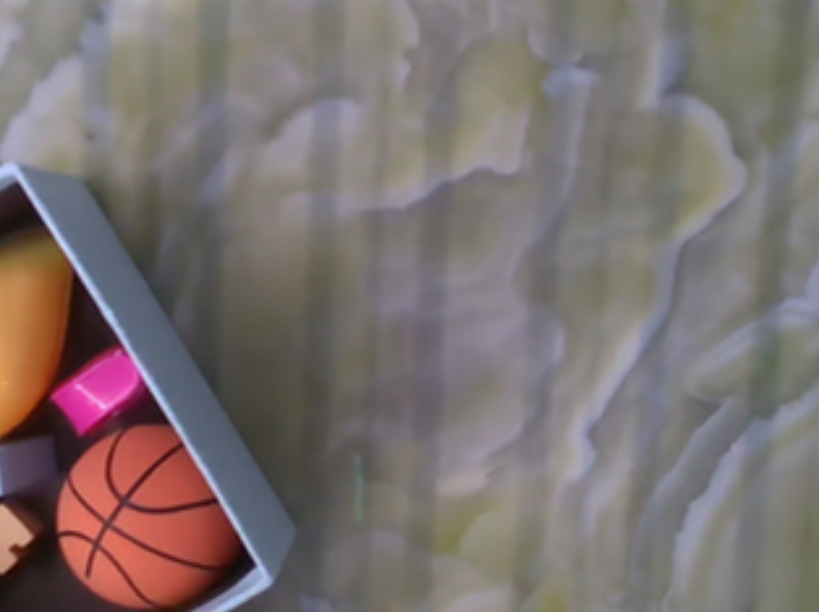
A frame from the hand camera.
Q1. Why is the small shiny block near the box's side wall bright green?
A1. It's bright pink, not green.

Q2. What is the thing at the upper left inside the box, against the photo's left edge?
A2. A smooth, rounded yellow-orange object

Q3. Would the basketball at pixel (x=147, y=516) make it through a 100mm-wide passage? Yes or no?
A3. Yes

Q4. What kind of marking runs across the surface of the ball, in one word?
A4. Lines

